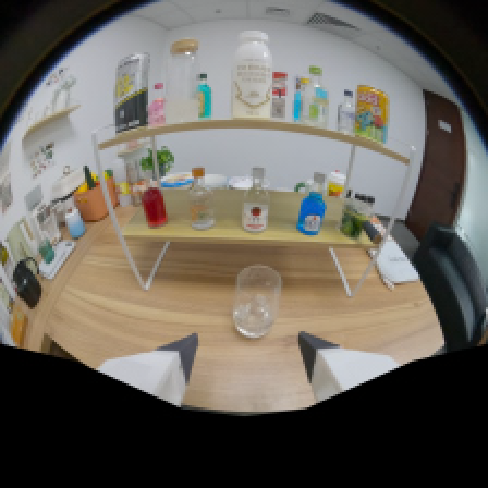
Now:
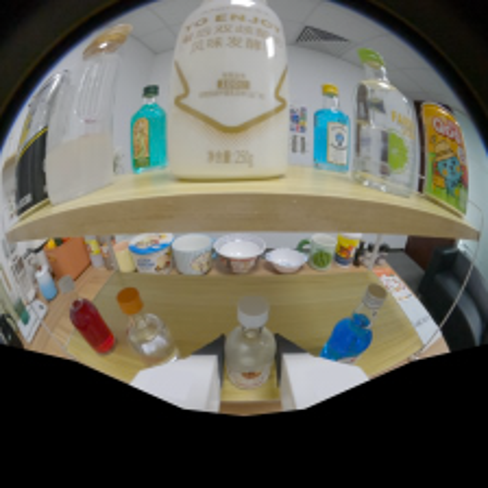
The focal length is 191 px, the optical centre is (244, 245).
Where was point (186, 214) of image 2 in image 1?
[242, 124]
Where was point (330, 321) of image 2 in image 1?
hidden
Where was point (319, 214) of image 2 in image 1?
[274, 125]
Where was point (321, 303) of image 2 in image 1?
hidden
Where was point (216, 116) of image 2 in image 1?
[249, 102]
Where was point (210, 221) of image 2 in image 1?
[248, 126]
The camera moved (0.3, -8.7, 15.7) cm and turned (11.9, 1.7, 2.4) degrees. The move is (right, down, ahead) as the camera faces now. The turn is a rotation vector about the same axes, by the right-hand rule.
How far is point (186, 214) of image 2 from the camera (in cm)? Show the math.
Same point in image 1: (242, 124)
Lens distortion: too large to triangulate
Depth ≈ 4.8 cm
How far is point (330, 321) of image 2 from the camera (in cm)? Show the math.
Same point in image 1: hidden, so can't triangulate
Depth ≈ 20.7 cm
